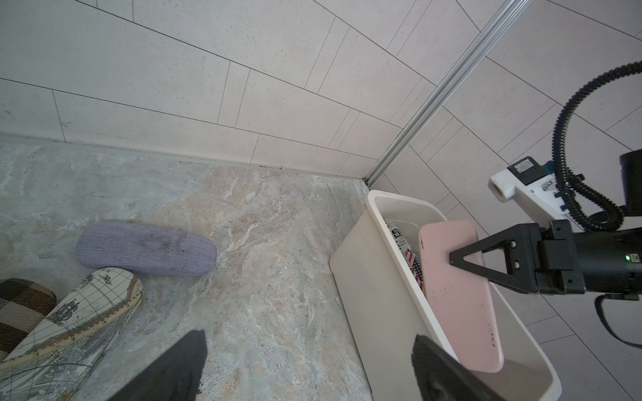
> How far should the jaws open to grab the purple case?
Best guess: 6.4 centimetres.
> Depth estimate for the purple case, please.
Approximately 29.6 centimetres.
